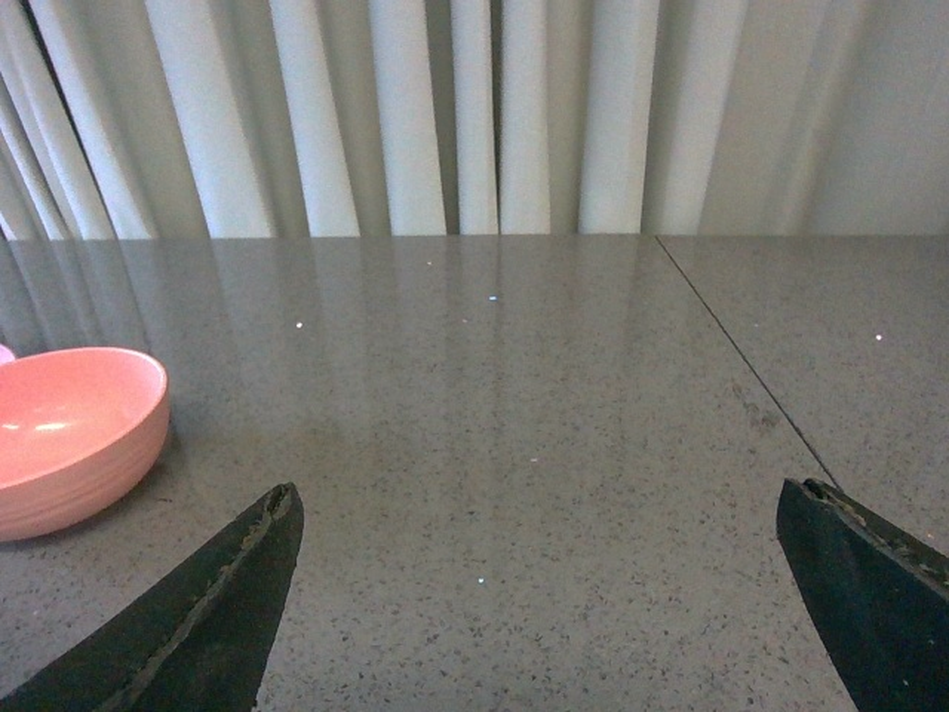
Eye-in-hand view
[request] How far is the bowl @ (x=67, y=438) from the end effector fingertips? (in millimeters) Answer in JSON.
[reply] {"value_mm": 374}
